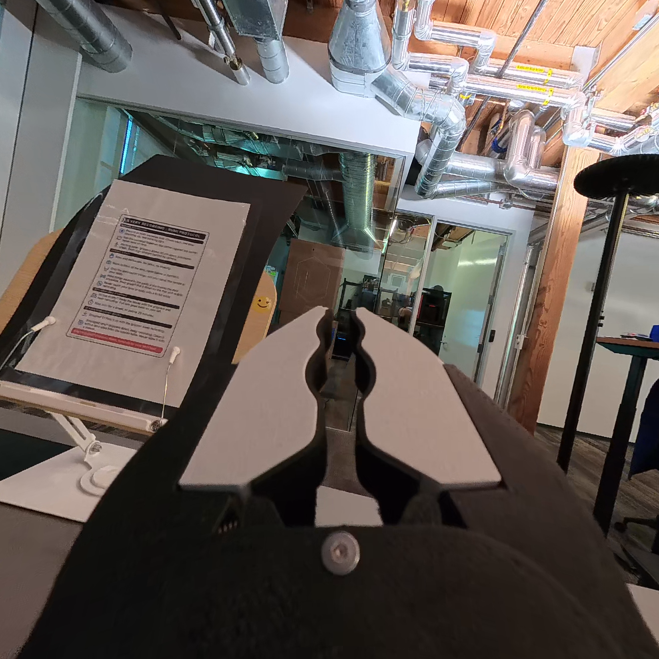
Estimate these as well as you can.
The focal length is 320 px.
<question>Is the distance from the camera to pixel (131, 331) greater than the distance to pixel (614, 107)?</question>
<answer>No</answer>
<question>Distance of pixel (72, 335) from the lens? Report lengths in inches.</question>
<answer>16in</answer>
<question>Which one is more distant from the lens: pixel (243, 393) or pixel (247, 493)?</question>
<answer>Pixel (243, 393)</answer>
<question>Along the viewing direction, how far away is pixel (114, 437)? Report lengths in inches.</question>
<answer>23in</answer>
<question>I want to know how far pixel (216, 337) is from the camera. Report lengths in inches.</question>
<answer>16in</answer>
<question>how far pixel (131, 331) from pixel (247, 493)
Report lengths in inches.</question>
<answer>17in</answer>
